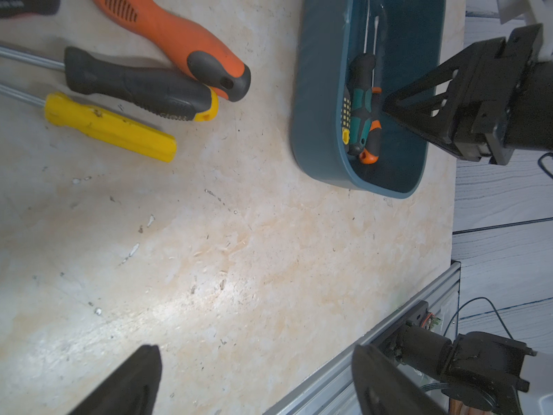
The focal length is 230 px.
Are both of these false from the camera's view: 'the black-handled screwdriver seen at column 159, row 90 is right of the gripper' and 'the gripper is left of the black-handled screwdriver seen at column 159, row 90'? yes
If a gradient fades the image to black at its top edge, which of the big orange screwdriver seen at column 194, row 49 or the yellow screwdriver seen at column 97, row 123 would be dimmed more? the big orange screwdriver
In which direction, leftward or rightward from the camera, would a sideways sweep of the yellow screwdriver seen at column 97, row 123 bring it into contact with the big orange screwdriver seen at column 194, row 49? rightward
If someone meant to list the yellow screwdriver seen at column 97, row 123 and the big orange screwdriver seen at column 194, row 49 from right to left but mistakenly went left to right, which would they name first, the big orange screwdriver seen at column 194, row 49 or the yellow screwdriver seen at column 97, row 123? the yellow screwdriver
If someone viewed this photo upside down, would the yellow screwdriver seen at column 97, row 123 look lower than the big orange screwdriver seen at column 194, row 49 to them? no
